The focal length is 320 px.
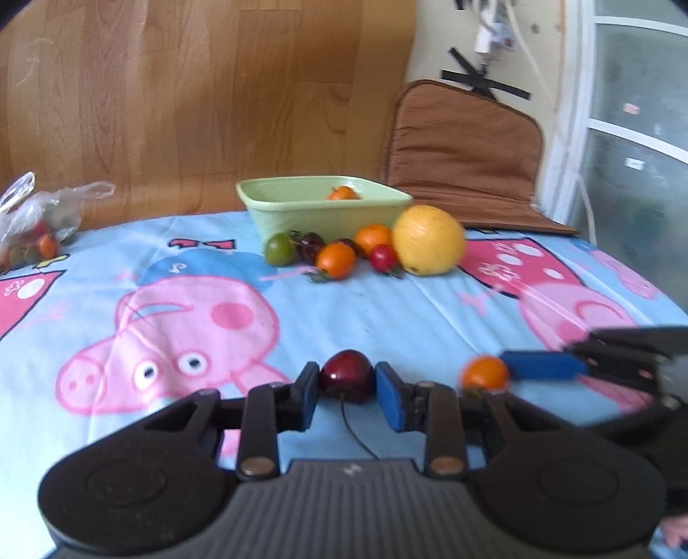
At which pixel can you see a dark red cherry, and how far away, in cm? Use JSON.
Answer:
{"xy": [346, 374], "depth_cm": 14.6}

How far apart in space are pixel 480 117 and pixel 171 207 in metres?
0.554

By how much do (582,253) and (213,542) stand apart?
550mm

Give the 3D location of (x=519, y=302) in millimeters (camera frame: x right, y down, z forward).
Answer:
(150, 5, 261)

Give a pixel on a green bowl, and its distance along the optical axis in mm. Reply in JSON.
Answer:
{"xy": [301, 211], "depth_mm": 273}

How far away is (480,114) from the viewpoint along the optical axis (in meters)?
0.491

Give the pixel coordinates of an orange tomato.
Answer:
(343,194)

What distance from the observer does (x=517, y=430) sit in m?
0.067

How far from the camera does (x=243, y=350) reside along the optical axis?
0.609 feet

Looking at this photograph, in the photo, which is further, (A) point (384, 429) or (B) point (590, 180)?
(B) point (590, 180)

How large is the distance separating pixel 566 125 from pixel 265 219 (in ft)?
2.298

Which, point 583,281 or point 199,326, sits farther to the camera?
point 583,281

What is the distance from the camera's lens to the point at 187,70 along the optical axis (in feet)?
1.086

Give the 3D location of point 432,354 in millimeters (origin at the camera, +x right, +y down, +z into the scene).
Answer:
(51, 37, 197)

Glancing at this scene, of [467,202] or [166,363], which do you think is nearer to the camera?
[166,363]

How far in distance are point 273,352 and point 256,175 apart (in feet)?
1.231

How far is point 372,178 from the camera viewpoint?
0.529 metres

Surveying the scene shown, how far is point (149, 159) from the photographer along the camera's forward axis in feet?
1.285

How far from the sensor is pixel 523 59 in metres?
0.458

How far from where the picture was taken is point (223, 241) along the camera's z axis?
0.326m
